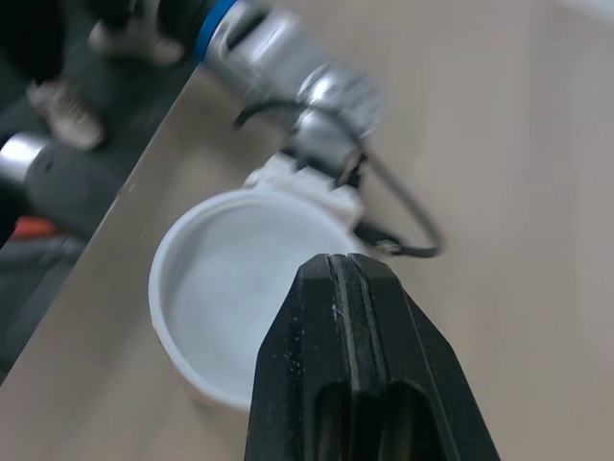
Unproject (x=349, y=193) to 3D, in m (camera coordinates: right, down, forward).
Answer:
(0.025, -0.022, 0.221)

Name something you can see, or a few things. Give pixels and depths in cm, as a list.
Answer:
- lid (231, 299): 13.1 cm

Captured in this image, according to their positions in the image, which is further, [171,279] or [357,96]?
[357,96]

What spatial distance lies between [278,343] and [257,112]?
218 millimetres

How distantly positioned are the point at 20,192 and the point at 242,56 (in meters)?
0.235

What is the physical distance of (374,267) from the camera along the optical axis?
0.078m

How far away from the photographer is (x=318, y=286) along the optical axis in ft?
0.233

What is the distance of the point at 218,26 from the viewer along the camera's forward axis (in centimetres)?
23.7

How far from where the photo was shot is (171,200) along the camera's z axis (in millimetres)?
268

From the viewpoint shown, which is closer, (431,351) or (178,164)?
(431,351)

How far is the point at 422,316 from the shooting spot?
0.068 m

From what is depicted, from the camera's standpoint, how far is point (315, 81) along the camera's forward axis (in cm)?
23.5

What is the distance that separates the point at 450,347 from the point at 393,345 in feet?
0.035

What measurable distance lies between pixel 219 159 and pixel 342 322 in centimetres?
24.5

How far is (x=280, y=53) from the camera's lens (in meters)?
0.238

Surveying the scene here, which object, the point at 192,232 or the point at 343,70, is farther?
the point at 343,70

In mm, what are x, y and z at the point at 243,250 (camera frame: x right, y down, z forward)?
(-23, 7, 135)

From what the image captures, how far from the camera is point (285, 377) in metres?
0.060
